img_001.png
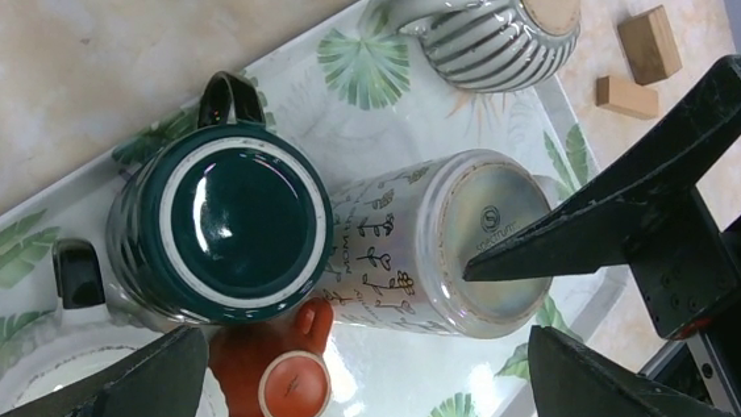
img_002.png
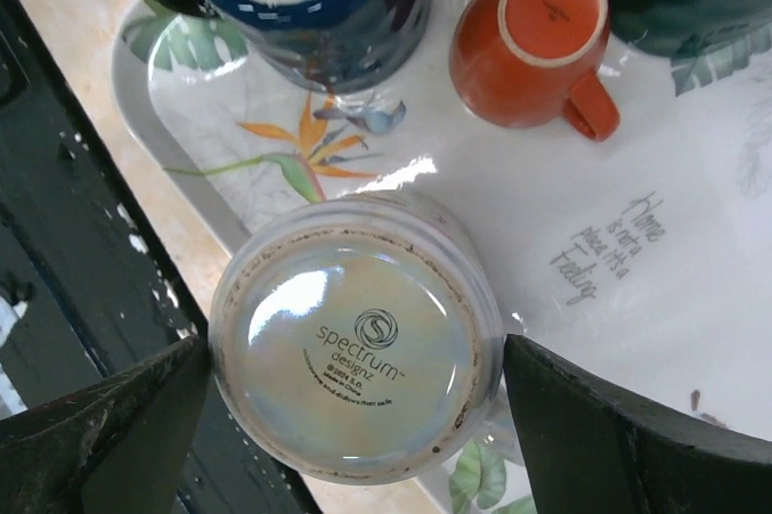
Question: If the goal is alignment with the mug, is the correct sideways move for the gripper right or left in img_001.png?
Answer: Right

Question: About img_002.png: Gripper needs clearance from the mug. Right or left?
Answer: Left

